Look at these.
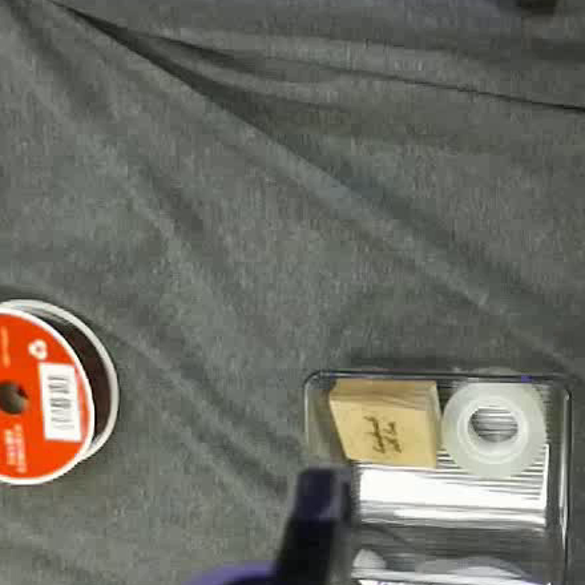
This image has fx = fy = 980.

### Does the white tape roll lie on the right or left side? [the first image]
Right

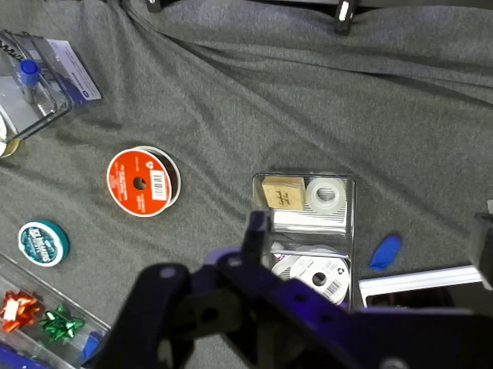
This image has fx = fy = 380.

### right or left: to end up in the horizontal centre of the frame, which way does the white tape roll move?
Left

